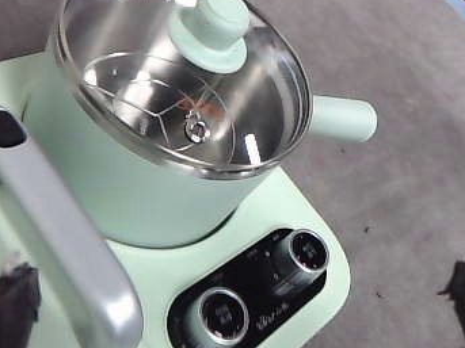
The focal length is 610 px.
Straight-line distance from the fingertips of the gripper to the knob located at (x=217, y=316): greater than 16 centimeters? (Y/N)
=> Y
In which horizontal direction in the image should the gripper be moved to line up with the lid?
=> left
